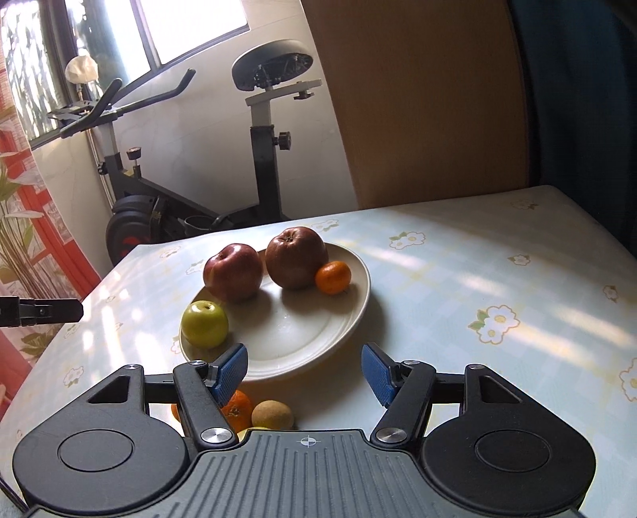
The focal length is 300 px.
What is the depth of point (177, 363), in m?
0.286
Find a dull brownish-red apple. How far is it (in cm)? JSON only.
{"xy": [296, 257], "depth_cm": 29.3}
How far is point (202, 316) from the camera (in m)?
0.263
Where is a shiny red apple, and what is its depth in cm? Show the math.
Pixel: (233, 272)
Edge pixels: (211, 293), (259, 256)
Apparent span = √((259 − 211)² + (293 − 256)²) = 61 px
True span ≈ 6.5 cm
Depth = focal length × true span ÷ apparent span = 300 × 6.5 ÷ 61 = 32.0 cm
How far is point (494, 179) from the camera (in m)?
0.401
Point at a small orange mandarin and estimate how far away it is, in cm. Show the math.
Pixel: (333, 277)
Edge pixels: (315, 281), (351, 275)
Apparent span = √((351 − 315)² + (281 − 275)²) = 36 px
True span ≈ 3.5 cm
Depth = focal length × true span ÷ apparent span = 300 × 3.5 ÷ 36 = 29.2 cm
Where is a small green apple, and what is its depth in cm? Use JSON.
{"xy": [205, 324], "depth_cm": 26.1}
